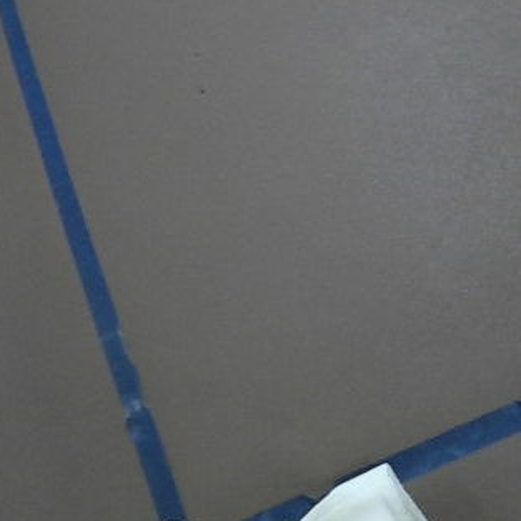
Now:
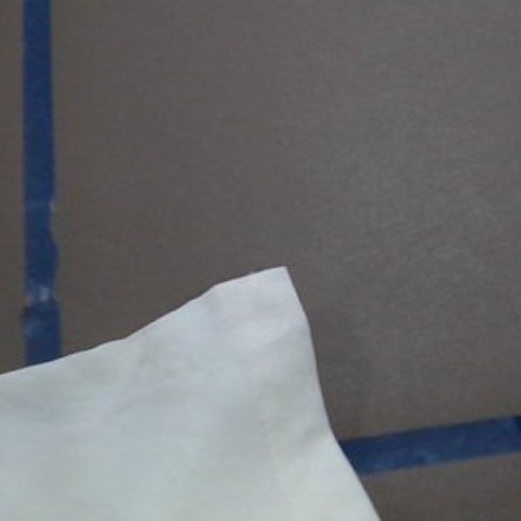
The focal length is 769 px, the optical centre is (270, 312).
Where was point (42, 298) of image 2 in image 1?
[136, 409]
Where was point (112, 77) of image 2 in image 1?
[134, 208]
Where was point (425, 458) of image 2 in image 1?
[453, 455]
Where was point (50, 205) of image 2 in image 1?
[120, 331]
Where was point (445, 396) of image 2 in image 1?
[458, 401]
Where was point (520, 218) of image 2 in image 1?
[486, 230]
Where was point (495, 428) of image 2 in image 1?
[503, 415]
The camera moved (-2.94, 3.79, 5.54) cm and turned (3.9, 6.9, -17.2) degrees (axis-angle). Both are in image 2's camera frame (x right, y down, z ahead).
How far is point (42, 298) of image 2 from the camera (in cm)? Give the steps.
In image 1: (136, 409)
Lens distortion: small
With the camera's turn undone = (136, 409) rotated by (-3.9, -6.9, 17.2) degrees = (6, 406)
Disparity in y = 406 - 298 = 108 px
Pixels from centre = 406 - 312 = 94 px
Depth = (focal length * move down - pixels from centre * move ahead) / disparity = (769 * 3.79 - 94 * 5.54) / 108 = (2914.51 - 520.76) / 108 = 2393.75 / 108 = 22.2 cm
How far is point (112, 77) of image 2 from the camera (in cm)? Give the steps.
In image 1: (134, 208)
Lens distortion: small
With the camera's turn undone = (134, 208) rotated by (-3.9, -6.9, 17.2) degrees = (69, 208)
Disparity in y = 208 - 77 = 131 px
Pixels from centre = 208 - 312 = -104 px
Depth = (focal length * move down - pixels from centre * move ahead) / disparity = (769 * 3.79 - (-104) * 5.54) / 131 = (2914.51 - (-576.16)) / 131 = 3490.67 / 131 = 26.6 cm
